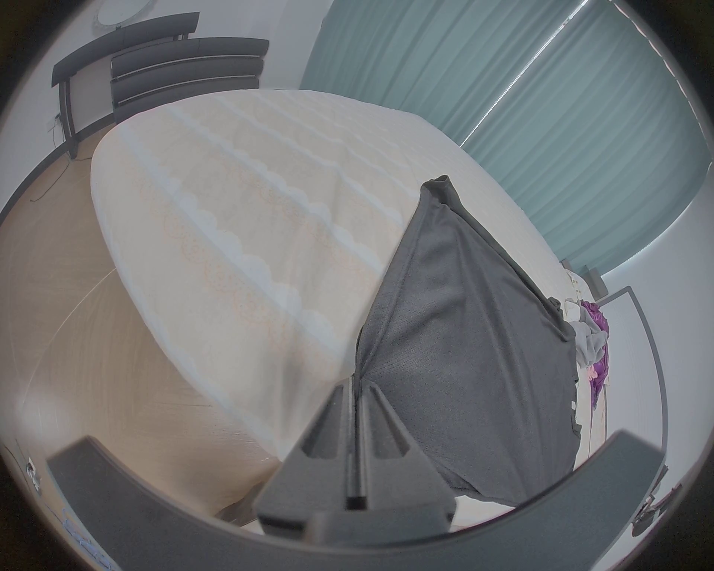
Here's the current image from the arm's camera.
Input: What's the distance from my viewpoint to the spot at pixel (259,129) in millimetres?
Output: 194 millimetres
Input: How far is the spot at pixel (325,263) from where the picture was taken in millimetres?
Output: 144 millimetres
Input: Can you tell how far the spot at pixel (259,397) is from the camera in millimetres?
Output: 94 millimetres
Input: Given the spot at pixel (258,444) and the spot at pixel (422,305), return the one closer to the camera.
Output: The spot at pixel (258,444)
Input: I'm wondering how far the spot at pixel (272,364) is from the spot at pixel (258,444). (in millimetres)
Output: 55 millimetres
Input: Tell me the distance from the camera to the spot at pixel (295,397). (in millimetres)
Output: 100 millimetres
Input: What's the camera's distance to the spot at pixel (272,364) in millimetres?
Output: 102 millimetres
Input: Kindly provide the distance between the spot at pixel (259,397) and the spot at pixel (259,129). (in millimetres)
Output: 295 millimetres
